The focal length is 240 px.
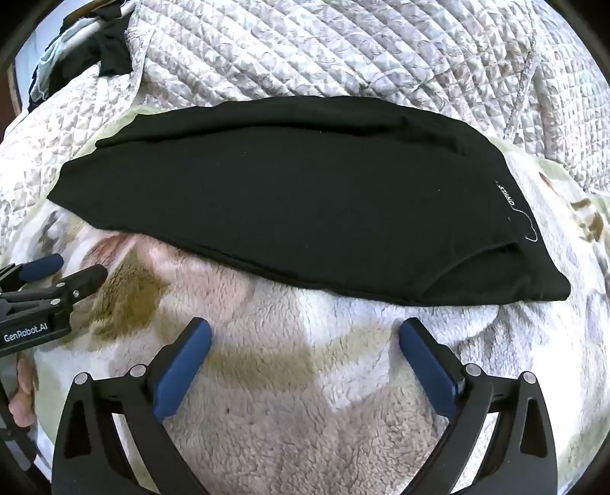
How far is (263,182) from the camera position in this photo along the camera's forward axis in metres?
0.166

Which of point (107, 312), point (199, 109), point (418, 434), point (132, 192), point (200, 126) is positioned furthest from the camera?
point (199, 109)

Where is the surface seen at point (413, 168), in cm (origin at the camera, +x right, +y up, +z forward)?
(9.6, 7.6, 18.0)

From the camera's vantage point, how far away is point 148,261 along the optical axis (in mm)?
124

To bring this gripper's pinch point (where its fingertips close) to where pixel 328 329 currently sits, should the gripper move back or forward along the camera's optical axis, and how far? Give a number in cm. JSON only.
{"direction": "back", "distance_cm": 2.0}

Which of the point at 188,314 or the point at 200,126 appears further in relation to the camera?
the point at 200,126

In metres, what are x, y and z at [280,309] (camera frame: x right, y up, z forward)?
(-0.012, -0.027, 0.117)

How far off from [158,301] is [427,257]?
0.154m

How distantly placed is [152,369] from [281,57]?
44.2 centimetres

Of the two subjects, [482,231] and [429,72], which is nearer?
[482,231]

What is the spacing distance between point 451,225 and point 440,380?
11.0cm

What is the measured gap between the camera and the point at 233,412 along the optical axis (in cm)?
8.3

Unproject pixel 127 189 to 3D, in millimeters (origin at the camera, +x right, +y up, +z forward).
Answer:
(-179, 68, 183)

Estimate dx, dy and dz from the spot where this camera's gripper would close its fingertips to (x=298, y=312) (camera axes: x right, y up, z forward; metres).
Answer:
(-0.003, 0.008, -0.013)

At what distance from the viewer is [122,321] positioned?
10.2 centimetres

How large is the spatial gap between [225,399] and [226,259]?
74mm

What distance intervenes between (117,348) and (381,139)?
0.944ft

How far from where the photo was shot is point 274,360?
0.100 meters

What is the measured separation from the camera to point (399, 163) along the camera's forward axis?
18.5 centimetres

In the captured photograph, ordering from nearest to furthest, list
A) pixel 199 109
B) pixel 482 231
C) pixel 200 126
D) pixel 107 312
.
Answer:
pixel 107 312 < pixel 482 231 < pixel 200 126 < pixel 199 109

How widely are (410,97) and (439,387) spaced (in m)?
0.409

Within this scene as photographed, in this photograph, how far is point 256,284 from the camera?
0.127 meters

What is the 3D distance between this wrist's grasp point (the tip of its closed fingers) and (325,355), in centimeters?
3.1

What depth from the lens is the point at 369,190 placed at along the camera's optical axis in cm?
16.0

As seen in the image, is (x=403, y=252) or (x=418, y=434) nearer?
(x=418, y=434)

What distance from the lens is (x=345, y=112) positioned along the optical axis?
0.228 m

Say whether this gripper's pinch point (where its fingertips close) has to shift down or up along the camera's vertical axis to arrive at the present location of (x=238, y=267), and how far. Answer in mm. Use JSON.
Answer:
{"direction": "up", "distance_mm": 30}
